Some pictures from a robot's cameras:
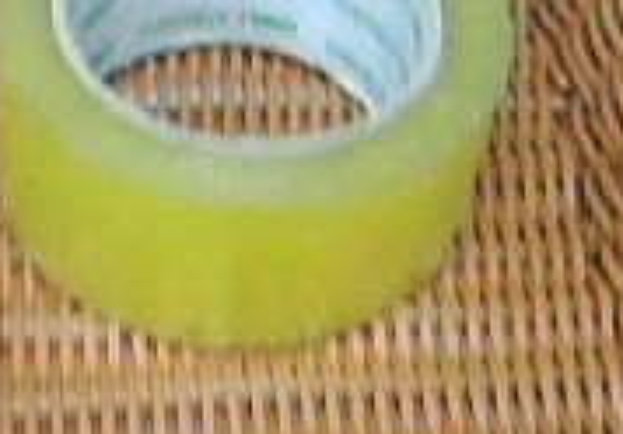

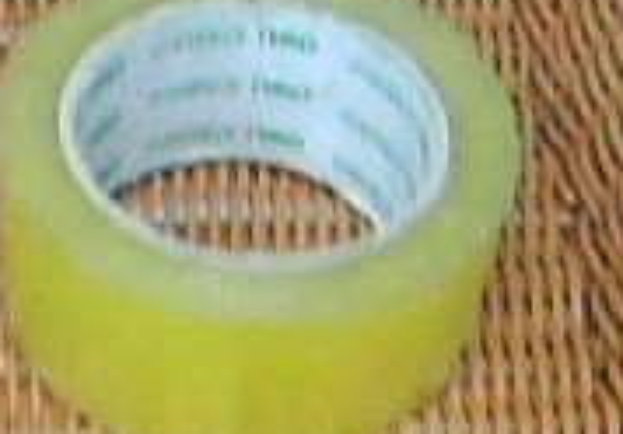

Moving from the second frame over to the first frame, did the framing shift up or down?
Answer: down
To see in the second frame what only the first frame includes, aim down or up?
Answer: down
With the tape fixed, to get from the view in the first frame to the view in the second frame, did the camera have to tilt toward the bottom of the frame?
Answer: no
